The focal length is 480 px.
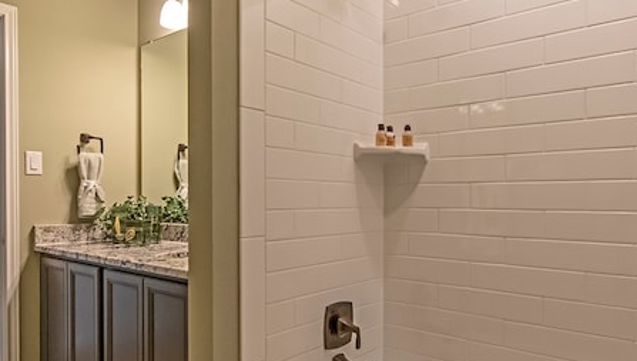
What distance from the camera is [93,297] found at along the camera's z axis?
7.10 ft

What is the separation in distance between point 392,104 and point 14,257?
208cm

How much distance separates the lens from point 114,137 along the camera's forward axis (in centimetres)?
294

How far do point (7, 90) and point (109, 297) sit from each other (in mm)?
1245

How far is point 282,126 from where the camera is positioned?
138 cm

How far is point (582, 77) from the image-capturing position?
1.39m

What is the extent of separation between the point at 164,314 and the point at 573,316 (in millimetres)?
1382

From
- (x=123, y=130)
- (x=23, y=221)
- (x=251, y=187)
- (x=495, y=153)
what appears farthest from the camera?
(x=123, y=130)

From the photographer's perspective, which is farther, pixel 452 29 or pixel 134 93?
pixel 134 93

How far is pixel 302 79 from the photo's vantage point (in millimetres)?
1458

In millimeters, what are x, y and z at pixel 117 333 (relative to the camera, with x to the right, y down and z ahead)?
(-855, 651, 2021)

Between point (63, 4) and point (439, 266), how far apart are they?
2.50 metres

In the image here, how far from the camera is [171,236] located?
2.75 meters

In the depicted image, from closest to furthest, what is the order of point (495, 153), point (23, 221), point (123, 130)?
point (495, 153)
point (23, 221)
point (123, 130)

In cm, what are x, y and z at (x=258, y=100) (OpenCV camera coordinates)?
(-16, -21, 130)

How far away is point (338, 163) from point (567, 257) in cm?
76

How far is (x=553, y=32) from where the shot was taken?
4.73 feet

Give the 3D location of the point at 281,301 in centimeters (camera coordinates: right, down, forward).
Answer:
(-11, 35, 135)

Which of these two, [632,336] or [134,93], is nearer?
[632,336]

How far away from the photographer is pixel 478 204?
5.15 ft

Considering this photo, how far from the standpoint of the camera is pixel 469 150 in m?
1.59

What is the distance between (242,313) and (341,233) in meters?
0.48

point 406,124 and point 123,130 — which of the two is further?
point 123,130
